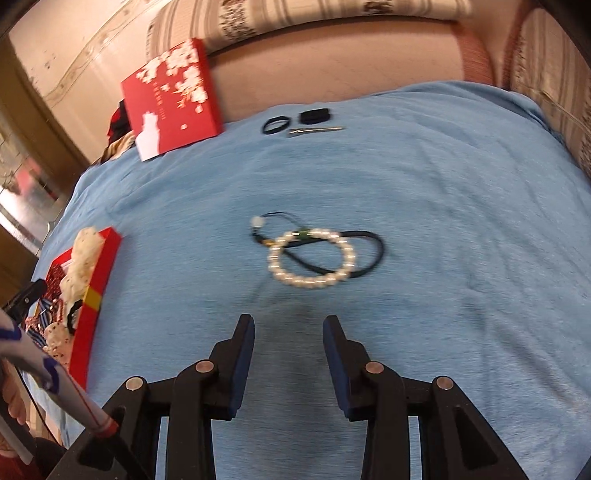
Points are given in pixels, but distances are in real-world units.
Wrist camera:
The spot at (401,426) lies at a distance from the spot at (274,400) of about 0.122m.
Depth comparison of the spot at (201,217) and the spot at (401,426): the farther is the spot at (201,217).
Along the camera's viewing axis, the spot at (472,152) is 0.228m out.
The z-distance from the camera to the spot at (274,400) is 0.144m.
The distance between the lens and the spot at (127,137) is 0.575m.
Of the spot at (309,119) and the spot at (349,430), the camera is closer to the spot at (349,430).
